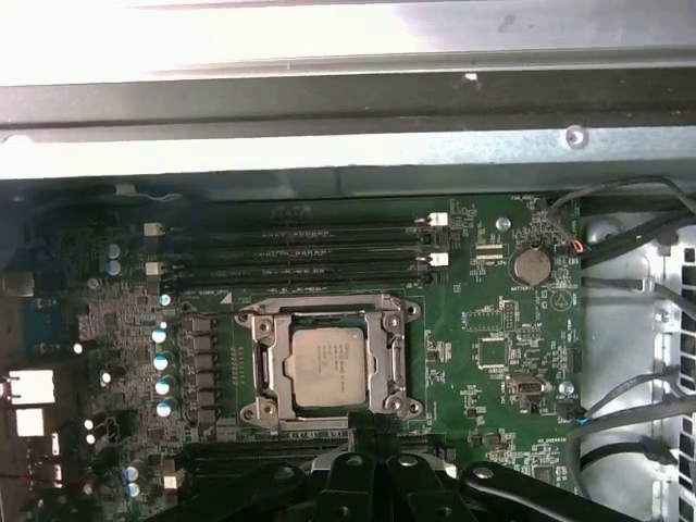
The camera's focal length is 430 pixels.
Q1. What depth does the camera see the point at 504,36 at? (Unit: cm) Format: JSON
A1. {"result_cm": 25.9}

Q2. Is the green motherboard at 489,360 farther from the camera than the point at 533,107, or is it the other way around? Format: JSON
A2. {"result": "green motherboard at 489,360"}

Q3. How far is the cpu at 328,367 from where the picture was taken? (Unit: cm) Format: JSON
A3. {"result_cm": 23.8}

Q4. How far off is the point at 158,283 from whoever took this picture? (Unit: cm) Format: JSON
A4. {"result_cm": 22.6}

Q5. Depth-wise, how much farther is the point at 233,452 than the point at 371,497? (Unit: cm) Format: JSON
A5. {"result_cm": 15.0}

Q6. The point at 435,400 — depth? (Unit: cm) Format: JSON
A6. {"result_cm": 24.8}

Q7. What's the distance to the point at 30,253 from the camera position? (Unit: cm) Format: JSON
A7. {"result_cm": 22.4}

